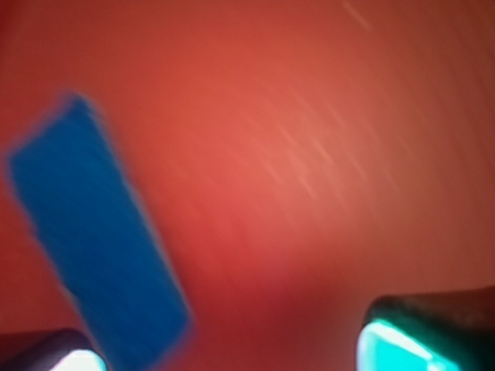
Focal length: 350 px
(1) How long is the sponge in actual size? Round it. Reply in plain English.
Solution: 8 centimetres end to end.
(2) What's the minimum gripper opening that fits around the sponge? Round it. Reply in plain English.
Solution: 3 centimetres wide.
(3) Depth reading at the sponge? Round it. Reply in plain English.
Solution: It's roughly 11 centimetres from the lens.
